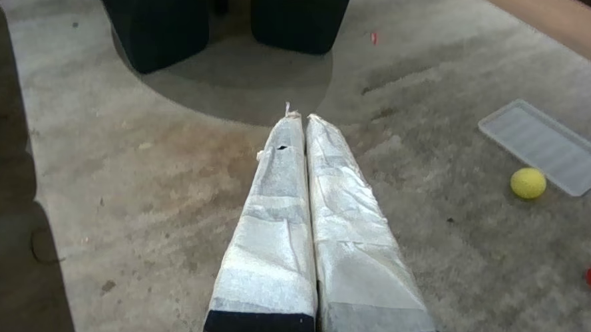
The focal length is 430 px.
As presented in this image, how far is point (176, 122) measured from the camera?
102.4 cm

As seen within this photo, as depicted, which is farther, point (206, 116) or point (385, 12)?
point (385, 12)

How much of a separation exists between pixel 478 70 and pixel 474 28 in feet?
0.746

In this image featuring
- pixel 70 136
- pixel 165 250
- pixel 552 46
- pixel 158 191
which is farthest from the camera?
pixel 552 46

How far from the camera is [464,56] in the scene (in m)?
1.295

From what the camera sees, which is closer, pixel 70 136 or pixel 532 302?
pixel 532 302

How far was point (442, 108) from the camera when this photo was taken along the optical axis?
44.74 inches

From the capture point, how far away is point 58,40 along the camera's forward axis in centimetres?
120.7

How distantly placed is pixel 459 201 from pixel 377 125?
0.863ft

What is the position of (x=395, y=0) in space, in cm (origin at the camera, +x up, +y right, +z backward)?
(57.4, 34.4, -149.8)

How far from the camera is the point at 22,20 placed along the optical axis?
4.153ft

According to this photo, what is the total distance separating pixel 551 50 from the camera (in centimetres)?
135.8

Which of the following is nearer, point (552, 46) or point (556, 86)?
point (556, 86)

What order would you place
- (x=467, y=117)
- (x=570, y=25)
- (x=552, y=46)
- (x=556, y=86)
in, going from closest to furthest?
1. (x=467, y=117)
2. (x=556, y=86)
3. (x=552, y=46)
4. (x=570, y=25)

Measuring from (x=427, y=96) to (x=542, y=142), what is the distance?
288 mm

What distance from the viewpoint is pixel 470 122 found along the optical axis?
1110mm

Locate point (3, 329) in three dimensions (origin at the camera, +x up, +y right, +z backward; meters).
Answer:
(-0.274, -0.487, -0.684)

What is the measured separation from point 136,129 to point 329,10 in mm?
583

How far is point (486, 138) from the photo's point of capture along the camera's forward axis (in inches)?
42.31

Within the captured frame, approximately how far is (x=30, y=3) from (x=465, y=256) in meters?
1.473

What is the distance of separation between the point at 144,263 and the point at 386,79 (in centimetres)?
79.0

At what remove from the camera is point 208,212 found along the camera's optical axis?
0.866 metres

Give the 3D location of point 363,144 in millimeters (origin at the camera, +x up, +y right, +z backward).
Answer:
(50, 156, -1026)
